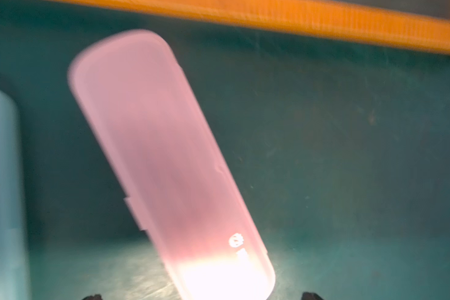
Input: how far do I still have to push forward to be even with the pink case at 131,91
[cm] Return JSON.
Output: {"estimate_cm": 9.4}
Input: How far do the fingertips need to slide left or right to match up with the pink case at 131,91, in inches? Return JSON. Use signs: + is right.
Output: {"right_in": -2.0}
